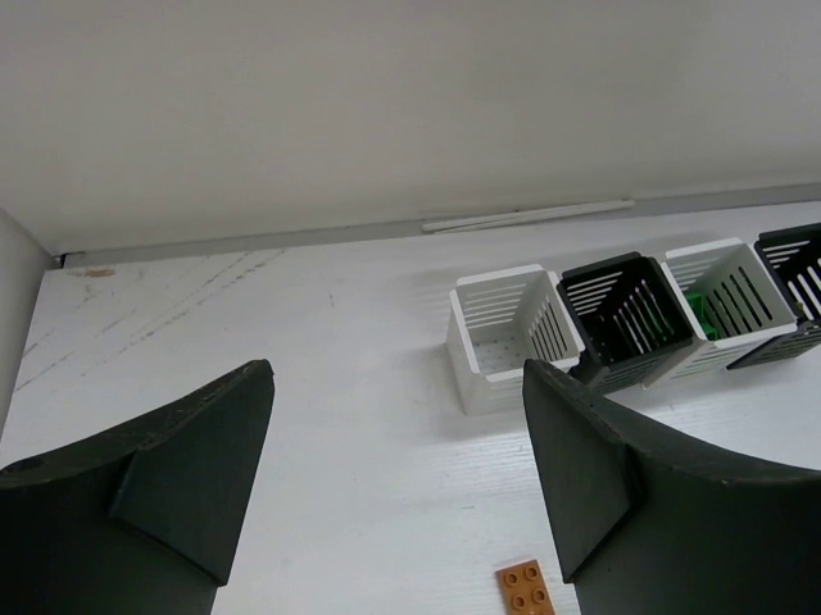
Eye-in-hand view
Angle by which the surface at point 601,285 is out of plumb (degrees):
0 deg
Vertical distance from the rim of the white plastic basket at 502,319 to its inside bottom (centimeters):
10.5 cm
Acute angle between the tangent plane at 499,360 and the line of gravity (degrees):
88 deg
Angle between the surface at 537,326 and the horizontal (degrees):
90 deg
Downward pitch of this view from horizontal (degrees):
62 deg
